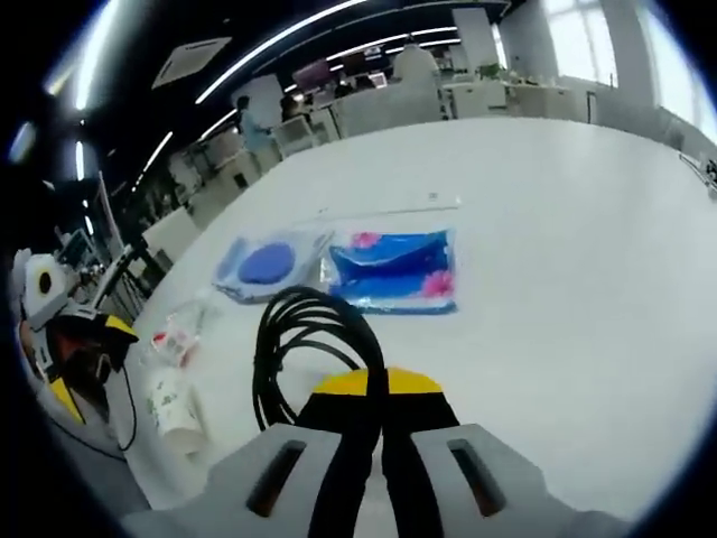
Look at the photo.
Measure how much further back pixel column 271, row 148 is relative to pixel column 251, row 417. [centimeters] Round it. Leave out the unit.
293
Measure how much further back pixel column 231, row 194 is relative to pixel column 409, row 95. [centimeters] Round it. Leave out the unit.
318
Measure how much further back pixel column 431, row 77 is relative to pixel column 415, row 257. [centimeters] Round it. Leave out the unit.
162
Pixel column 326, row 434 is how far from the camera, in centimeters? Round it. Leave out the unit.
6
